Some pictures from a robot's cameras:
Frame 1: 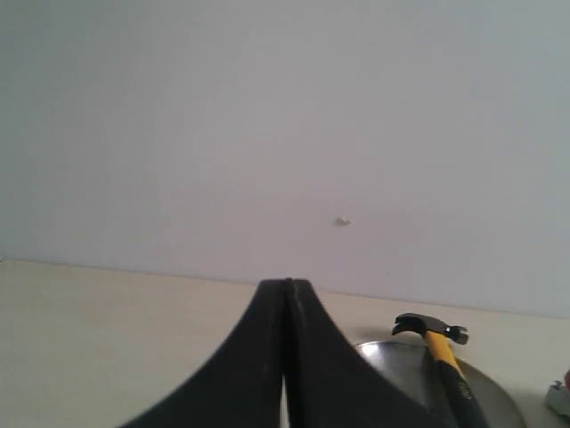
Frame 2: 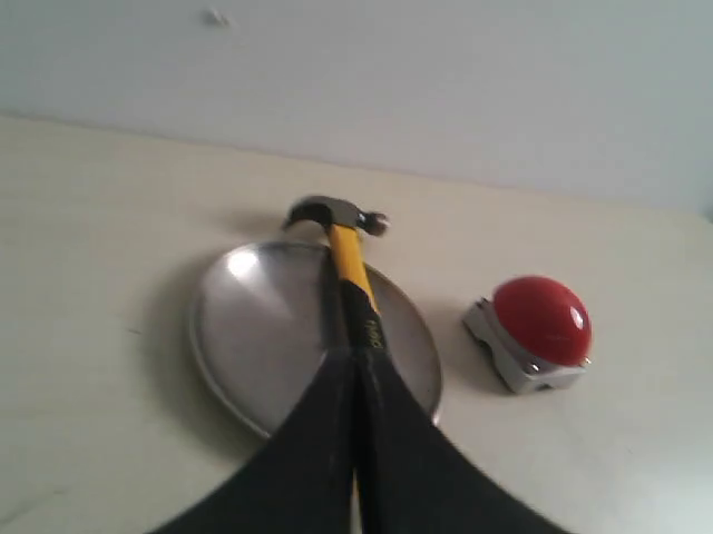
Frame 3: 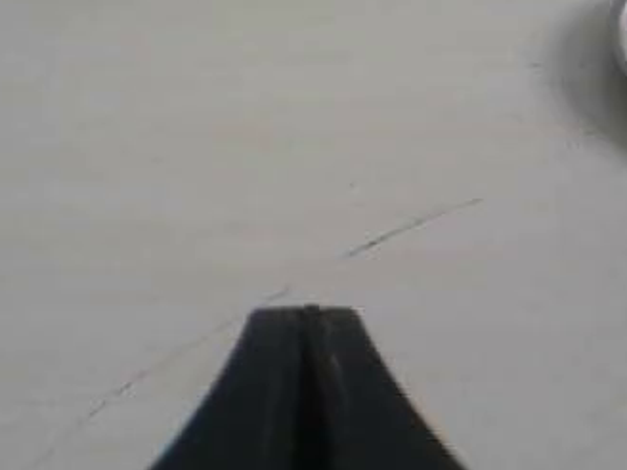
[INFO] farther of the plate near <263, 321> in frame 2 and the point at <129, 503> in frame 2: the plate near <263, 321> in frame 2
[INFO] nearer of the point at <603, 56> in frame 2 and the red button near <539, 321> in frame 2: the red button near <539, 321> in frame 2
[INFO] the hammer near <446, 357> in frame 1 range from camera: 531 mm
